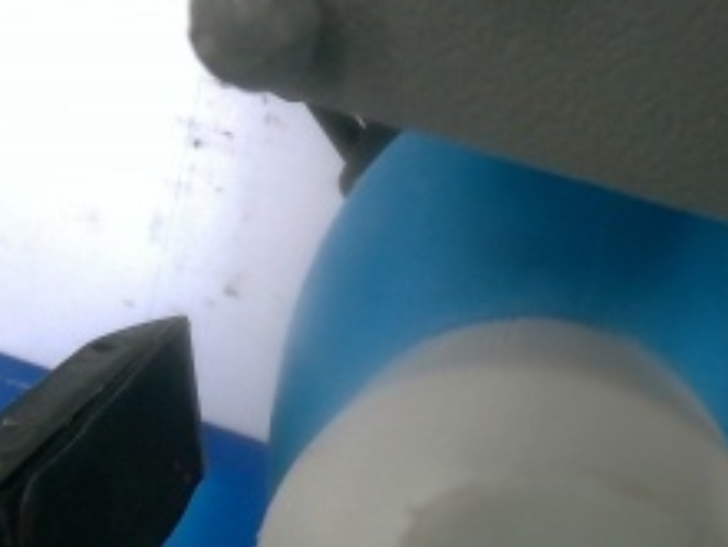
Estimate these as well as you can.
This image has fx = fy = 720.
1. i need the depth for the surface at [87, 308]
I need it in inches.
15.9 in.
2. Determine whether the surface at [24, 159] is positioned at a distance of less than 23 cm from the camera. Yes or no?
No.
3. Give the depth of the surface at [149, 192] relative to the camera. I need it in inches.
15.0 in.
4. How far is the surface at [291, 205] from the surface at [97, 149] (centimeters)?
10.5 cm.
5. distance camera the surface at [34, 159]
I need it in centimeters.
39.3 cm.
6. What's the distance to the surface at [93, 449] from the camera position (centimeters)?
7.7 cm.
